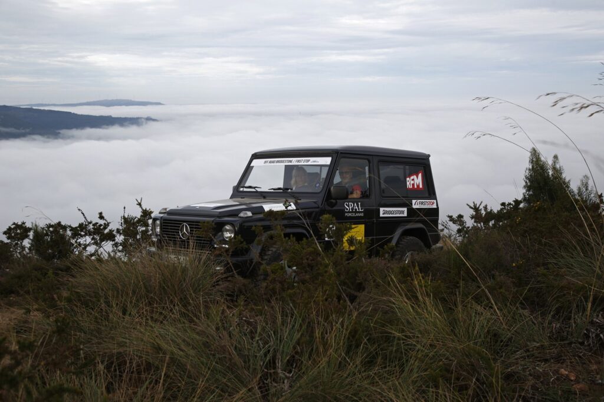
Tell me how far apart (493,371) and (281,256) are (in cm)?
340

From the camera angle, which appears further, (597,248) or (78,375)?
(597,248)

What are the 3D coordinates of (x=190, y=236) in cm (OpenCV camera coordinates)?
(-123, 39, 698)

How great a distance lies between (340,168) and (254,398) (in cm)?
475

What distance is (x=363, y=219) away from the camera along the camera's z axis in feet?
27.1

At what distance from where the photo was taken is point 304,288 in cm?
483

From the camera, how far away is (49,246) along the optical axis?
932 cm

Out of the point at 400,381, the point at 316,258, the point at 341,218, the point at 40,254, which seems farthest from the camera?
the point at 40,254

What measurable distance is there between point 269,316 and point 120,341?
1054 millimetres

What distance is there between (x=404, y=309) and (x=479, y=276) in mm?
1610

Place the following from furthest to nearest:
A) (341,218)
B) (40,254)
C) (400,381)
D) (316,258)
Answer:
(40,254) → (341,218) → (316,258) → (400,381)

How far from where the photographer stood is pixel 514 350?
4348 mm

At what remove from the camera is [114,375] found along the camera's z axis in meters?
4.15

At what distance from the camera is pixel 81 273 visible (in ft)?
20.3

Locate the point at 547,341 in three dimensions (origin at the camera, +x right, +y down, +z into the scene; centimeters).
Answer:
(175, 100, 449)

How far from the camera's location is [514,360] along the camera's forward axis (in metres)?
4.18

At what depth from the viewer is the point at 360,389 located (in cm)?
373

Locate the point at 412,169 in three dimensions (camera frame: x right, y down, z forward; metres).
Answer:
(1.63, -0.47, 9.34)

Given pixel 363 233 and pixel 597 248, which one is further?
pixel 363 233

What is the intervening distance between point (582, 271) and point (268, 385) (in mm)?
3081

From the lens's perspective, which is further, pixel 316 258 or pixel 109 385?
pixel 316 258

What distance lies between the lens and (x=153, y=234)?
8086 mm

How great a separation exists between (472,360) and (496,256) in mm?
2345
